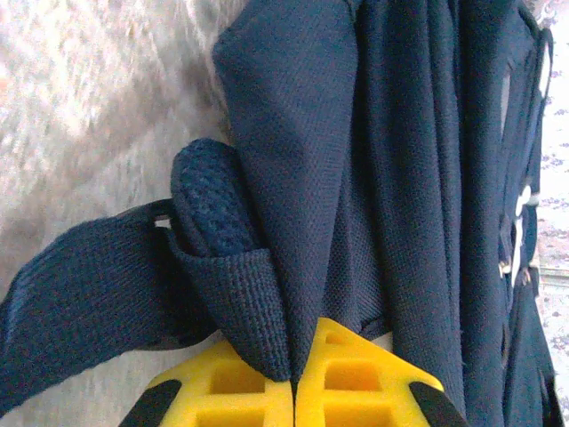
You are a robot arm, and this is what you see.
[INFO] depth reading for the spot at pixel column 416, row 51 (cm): 12.0
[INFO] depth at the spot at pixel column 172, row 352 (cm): 10.5
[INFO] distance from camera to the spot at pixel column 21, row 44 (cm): 7.8
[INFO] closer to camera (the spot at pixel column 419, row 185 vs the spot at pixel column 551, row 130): spot at pixel column 419, row 185
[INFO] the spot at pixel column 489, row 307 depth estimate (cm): 15.7
